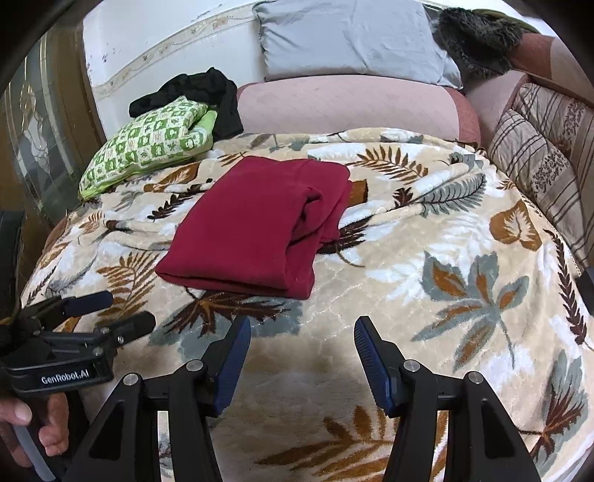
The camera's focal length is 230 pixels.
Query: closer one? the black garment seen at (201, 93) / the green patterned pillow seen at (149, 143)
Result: the green patterned pillow
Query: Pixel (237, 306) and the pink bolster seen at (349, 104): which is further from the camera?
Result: the pink bolster seen at (349, 104)
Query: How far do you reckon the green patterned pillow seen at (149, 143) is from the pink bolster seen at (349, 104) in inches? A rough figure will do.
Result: 21 inches
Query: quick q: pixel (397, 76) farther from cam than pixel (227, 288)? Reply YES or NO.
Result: YES
